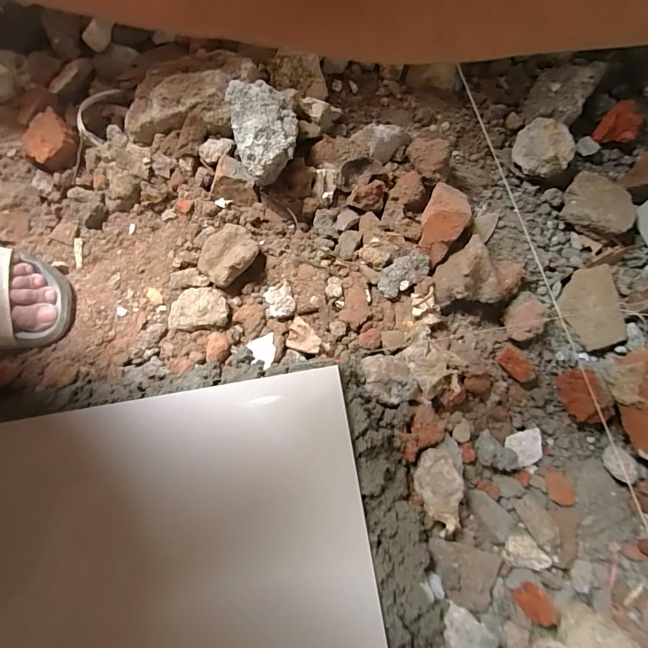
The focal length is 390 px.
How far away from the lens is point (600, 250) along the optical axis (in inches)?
19.30

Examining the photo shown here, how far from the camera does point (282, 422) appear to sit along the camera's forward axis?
1.233ft

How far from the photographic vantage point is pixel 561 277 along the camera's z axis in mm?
488

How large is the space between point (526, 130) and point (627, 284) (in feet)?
0.759

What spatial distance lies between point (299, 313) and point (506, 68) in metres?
0.438

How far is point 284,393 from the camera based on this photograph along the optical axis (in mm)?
384

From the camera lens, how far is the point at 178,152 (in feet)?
1.554

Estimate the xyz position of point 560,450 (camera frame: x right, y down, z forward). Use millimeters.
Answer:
(264, 142, 438)

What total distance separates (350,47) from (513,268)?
1.173 ft

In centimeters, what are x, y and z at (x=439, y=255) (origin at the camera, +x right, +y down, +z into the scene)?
(13.2, -7.9, 44.9)

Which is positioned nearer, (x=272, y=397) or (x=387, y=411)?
(x=272, y=397)

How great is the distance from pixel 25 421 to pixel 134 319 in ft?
0.472

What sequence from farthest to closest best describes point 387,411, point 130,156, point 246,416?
point 130,156
point 387,411
point 246,416

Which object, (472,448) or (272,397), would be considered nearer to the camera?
(272,397)

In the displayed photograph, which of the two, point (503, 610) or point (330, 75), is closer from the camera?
point (503, 610)

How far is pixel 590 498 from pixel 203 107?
2.005 ft

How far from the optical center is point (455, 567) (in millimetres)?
404

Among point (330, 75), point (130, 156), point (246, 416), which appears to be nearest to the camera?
point (246, 416)

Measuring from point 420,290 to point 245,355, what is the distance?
0.208m

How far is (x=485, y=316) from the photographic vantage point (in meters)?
0.465

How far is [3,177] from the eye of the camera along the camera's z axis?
1.583ft

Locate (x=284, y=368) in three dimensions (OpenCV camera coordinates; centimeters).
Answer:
(-4.0, 4.5, 39.6)

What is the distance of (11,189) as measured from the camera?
0.480 meters
